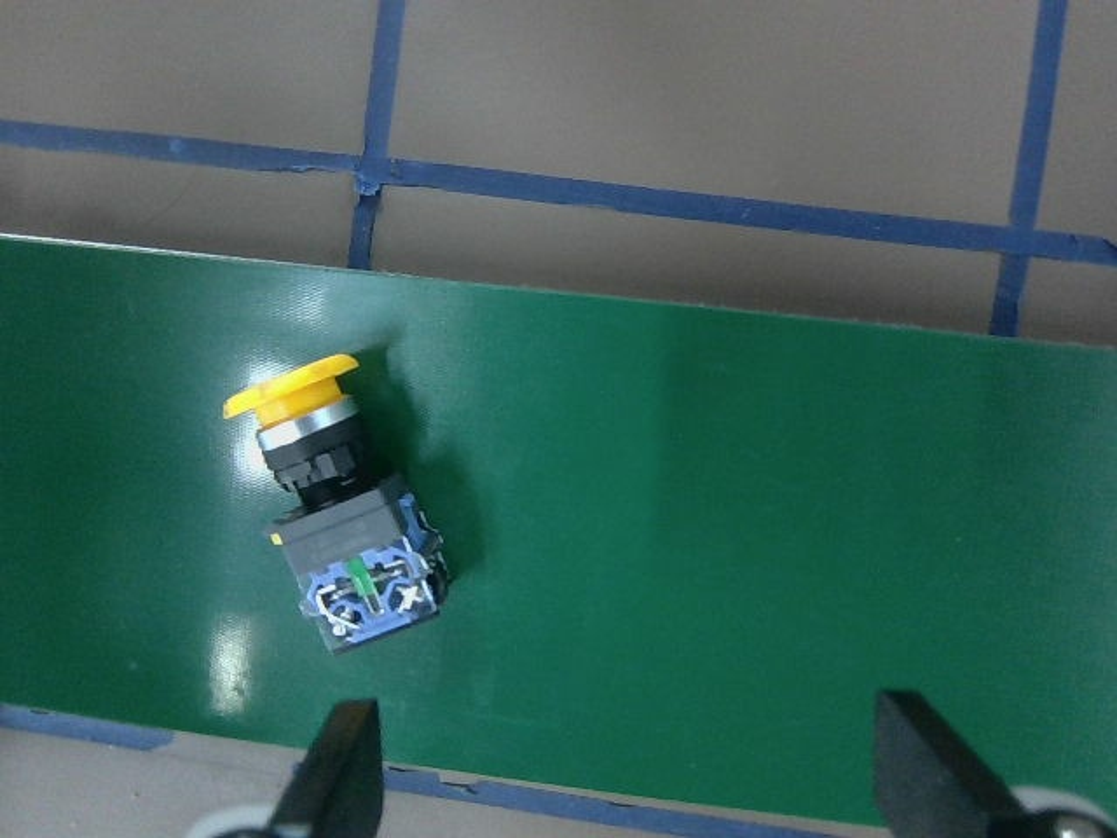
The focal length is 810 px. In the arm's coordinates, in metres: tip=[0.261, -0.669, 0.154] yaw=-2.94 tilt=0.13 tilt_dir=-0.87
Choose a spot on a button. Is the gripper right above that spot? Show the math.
Button: pixel (334, 507)
Where the gripper would land: (620, 609)
Error right in the image ≈ -0.081 m
Error up in the image ≈ 0.035 m
Image right, in the arm's axes = (cos(yaw), sin(yaw)) = (cos(-2.94), sin(-2.94)) = (-0.980, -0.200)
Image up, in the arm's axes = (-sin(yaw), cos(yaw)) = (0.200, -0.980)
Move = error right × image right + error up × image up = -0.081 × (-0.980, -0.200) + 0.035 × (0.200, -0.980) = (0.086, -0.018) m
New position = tip + move = (0.261, -0.669) + (0.086, -0.018) = (0.347, -0.687) m
Distance to move = √(0.086² + (-0.018)²) = 0.088 m
Lined up (within 0.02 m)? 0.088 ≥ 0.02, so no
